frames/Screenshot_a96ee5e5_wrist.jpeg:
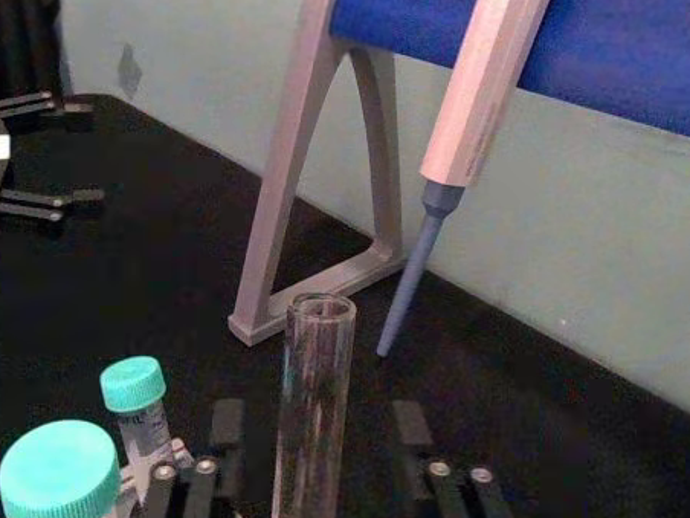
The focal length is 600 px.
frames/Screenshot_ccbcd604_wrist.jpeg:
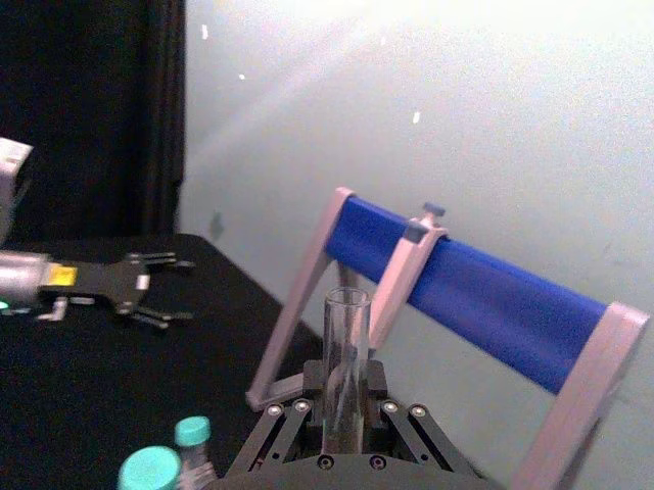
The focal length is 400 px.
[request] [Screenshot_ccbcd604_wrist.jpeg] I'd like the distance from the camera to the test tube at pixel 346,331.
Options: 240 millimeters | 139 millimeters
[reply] 139 millimeters
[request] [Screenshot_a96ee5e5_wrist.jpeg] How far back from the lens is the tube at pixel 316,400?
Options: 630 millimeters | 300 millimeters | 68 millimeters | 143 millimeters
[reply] 143 millimeters
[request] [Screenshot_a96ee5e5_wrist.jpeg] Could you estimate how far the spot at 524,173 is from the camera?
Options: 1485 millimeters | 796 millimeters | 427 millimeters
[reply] 427 millimeters
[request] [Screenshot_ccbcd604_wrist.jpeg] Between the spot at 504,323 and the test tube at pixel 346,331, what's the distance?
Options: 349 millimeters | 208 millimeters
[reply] 208 millimeters
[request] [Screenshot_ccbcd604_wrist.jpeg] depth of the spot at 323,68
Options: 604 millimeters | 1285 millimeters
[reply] 604 millimeters
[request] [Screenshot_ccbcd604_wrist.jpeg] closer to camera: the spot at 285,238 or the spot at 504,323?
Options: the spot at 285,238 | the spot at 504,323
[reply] the spot at 504,323
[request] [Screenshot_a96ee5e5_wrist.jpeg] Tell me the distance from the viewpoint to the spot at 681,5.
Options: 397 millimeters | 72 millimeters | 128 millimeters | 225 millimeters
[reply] 225 millimeters
